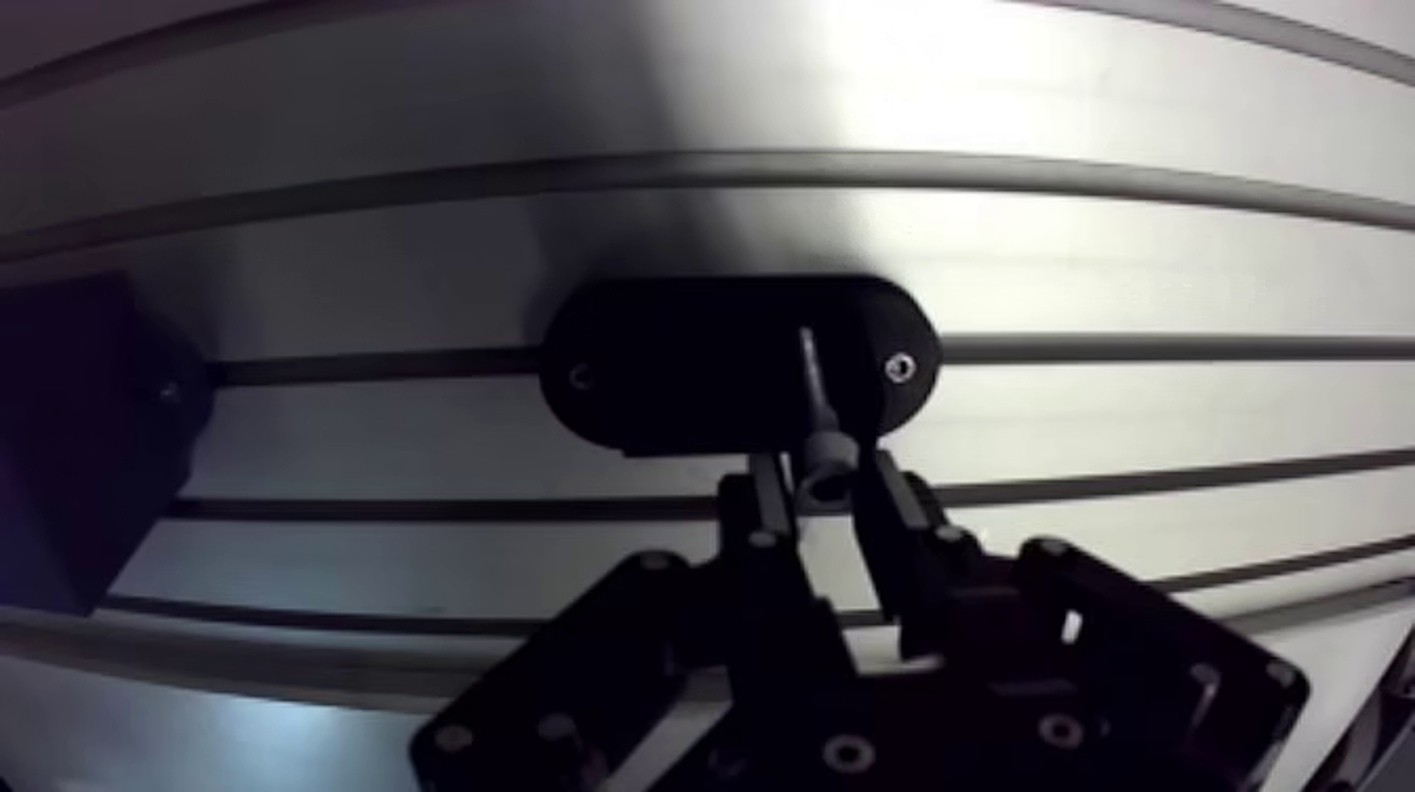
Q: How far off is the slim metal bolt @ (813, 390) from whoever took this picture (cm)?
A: about 18.4cm
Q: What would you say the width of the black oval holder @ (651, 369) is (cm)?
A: about 4.5cm
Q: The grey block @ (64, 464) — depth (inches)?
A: about 6.7in
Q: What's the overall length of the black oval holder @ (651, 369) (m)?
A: about 0.104m
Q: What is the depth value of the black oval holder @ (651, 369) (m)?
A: about 0.203m
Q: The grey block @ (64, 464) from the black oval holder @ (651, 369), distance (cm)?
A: about 16.2cm
